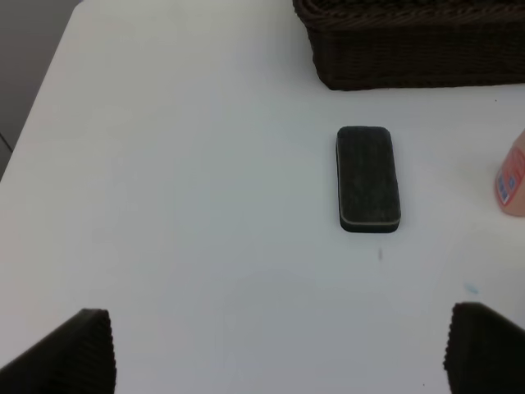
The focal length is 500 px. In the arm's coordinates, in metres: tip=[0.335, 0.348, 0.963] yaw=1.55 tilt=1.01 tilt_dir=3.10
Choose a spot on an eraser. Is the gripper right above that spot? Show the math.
Eraser: pixel (368, 177)
Where the gripper would land: below the image
Offset right in the image ≈ 0.096 m
Offset up in the image ≈ 0.220 m
Image right, in the arm's axes = (cos(yaw), sin(yaw)) = (cos(1.55), sin(1.55)) = (0.021, 1.000)
Image up, in the arm's axes = (-sin(yaw), cos(yaw)) = (-1.000, 0.021)
Move = offset right · image right + offset up · image up = 0.096 · (0.021, 1.000) + 0.220 · (-1.000, 0.021) = (-0.218, 0.101) m
Goal = tip + move = (0.335, 0.348) + (-0.218, 0.101) = (0.117, 0.449) m
Length of the move = √((-0.218)² + 0.101²) = 0.240 m
Lined up (within 0.02 m)? 0.240 ≥ 0.02, so no
